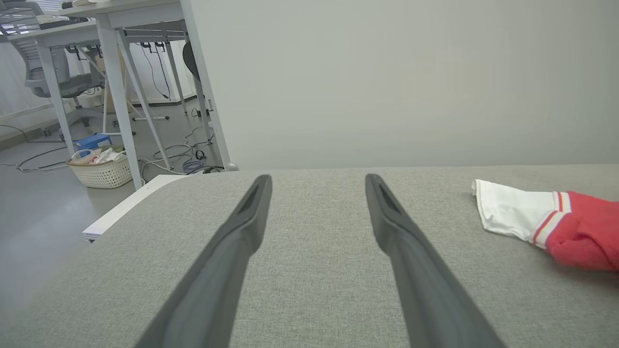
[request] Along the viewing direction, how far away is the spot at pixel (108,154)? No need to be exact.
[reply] 121 cm
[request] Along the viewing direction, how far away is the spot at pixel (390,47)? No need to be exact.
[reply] 54 cm
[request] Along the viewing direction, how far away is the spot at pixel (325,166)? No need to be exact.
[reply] 73 cm
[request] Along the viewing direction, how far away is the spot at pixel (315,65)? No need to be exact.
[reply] 59 cm
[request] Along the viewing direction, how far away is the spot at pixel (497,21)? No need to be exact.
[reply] 48 cm
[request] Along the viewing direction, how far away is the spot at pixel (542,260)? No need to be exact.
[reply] 24 cm
